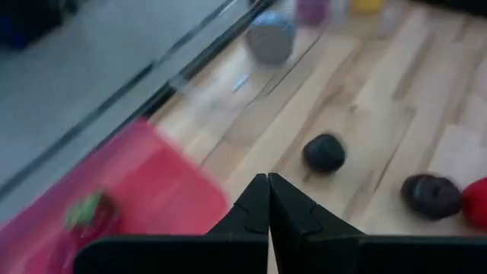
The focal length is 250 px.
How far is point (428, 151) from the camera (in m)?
0.347
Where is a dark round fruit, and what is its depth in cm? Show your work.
Pixel: (430, 192)
Edge pixels: (431, 175), (431, 219)
Size in pixels = 219 − 175 = 44 px
Real size ≈ 4.9 cm
Depth = focal length × real size ÷ size in pixels = 250 × 4.9 ÷ 44 = 27.8 cm
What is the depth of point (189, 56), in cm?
47.5
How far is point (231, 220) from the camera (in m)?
0.065
